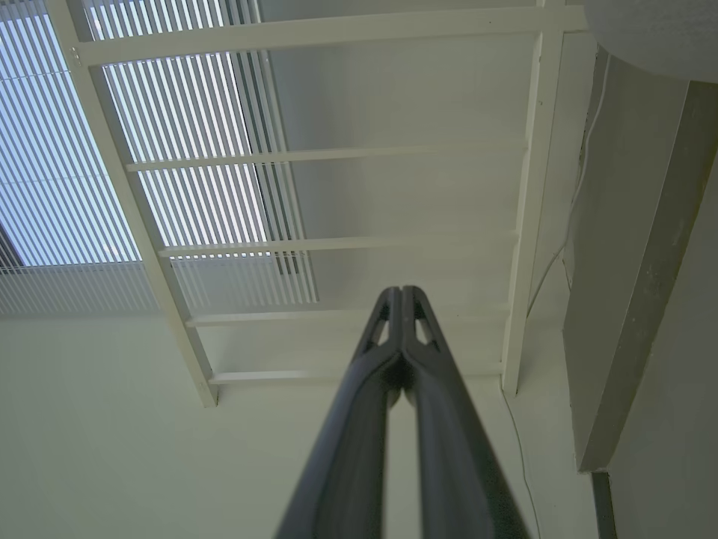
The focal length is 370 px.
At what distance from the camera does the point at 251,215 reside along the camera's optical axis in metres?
0.886

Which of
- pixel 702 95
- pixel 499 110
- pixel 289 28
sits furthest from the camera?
pixel 499 110

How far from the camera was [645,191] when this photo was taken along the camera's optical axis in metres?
0.582

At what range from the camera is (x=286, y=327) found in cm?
109.0

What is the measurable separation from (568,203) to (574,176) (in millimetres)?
71

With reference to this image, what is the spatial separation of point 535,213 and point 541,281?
13.49 inches

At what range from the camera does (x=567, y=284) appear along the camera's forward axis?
952 mm

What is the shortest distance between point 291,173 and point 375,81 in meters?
0.303

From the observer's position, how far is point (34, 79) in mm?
896

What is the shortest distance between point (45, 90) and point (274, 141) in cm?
61.2

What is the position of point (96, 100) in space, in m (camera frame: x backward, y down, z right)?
(-0.716, -0.321, -0.499)

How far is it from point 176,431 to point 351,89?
1031mm

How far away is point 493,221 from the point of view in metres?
0.991

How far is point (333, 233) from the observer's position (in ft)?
3.501

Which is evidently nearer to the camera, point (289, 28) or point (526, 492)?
point (289, 28)

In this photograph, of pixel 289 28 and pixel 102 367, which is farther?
pixel 102 367

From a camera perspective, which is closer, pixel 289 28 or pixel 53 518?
pixel 289 28

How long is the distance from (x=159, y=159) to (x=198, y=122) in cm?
11.5

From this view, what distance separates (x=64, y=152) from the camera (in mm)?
984

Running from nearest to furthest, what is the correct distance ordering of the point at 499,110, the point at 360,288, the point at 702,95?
the point at 702,95, the point at 499,110, the point at 360,288

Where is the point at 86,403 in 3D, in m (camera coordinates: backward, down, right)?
(-1.125, 0.400, -0.808)

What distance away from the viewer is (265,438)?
3.313 feet

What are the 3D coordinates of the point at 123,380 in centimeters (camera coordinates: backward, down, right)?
(-113.7, 33.4, -70.5)
